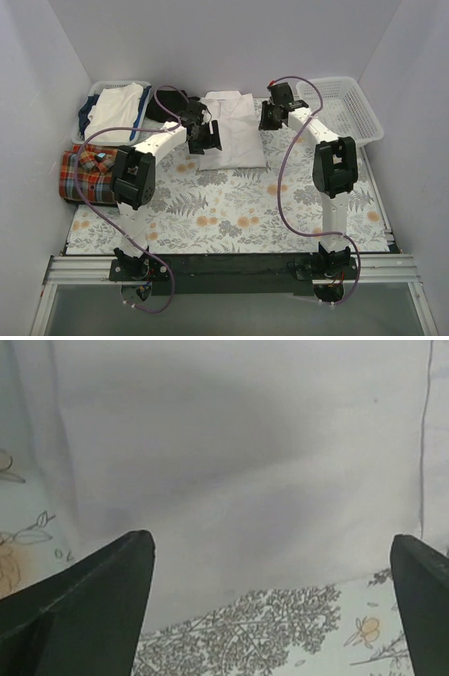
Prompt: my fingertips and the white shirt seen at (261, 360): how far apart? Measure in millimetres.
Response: 72 millimetres.

